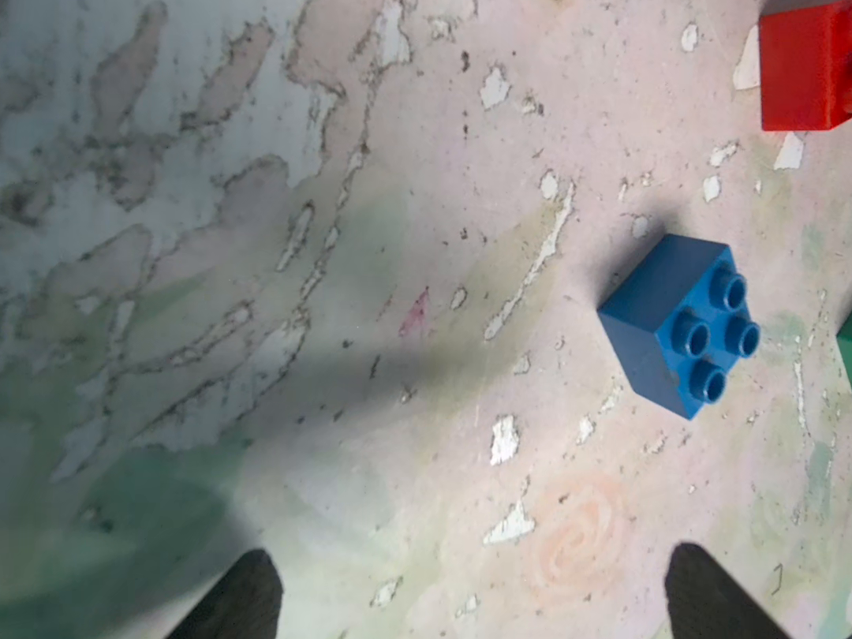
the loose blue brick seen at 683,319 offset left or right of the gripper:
0.050 meters to the right
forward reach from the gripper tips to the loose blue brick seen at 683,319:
0.043 meters
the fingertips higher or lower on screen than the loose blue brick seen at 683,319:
lower
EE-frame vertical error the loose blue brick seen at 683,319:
0.018 meters up
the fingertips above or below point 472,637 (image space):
above
